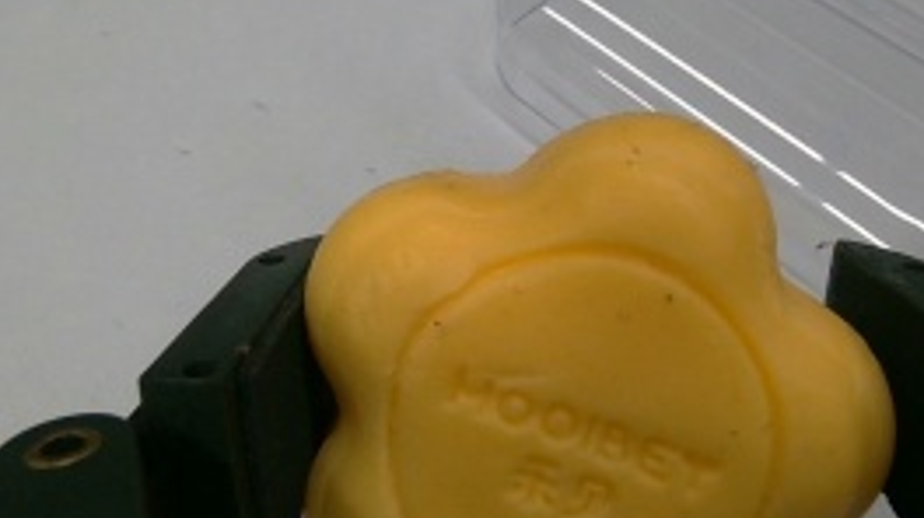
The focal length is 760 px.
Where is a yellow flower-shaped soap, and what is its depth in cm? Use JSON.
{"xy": [614, 432], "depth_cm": 7.1}
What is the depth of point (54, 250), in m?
0.175
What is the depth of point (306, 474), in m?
0.079
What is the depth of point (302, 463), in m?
0.079
